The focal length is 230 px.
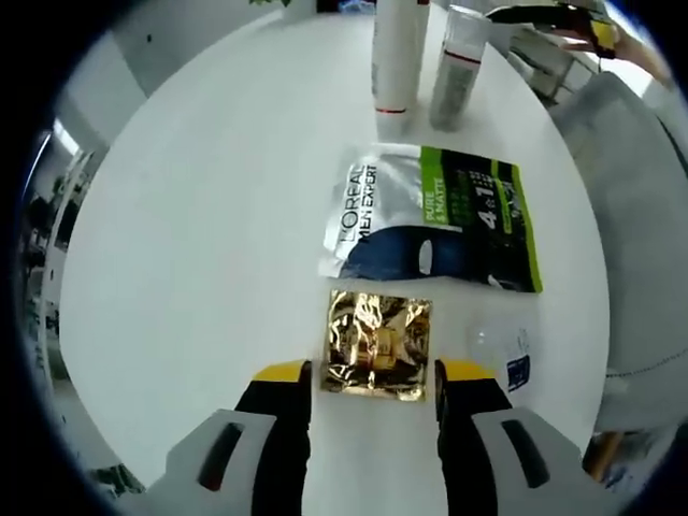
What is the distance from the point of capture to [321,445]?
11.1 cm

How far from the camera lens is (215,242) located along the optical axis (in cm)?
15.2

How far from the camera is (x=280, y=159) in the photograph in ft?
0.564

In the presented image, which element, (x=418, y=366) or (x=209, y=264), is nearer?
(x=418, y=366)

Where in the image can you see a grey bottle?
(456, 67)

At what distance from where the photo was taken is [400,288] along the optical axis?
0.138 m

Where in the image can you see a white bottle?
(396,54)

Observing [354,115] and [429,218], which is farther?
[354,115]

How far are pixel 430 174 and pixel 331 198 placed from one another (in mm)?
76

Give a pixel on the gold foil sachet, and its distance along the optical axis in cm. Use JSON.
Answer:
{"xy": [378, 344], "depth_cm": 12.9}

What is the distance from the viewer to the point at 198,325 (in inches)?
5.26

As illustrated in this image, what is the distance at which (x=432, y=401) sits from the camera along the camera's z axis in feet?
0.387

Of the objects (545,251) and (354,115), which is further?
(354,115)

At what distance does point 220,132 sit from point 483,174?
28.1cm

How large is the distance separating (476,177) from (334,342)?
6.31 inches

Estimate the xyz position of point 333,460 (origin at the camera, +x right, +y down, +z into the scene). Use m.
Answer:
(-0.021, 0.127, 0.107)

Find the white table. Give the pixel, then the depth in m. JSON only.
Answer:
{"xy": [204, 247], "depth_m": 0.151}

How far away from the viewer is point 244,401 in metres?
0.067

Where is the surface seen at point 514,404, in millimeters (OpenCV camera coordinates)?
(105, 98, 112)

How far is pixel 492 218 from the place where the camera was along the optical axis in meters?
0.147

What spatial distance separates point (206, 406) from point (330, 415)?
100 mm
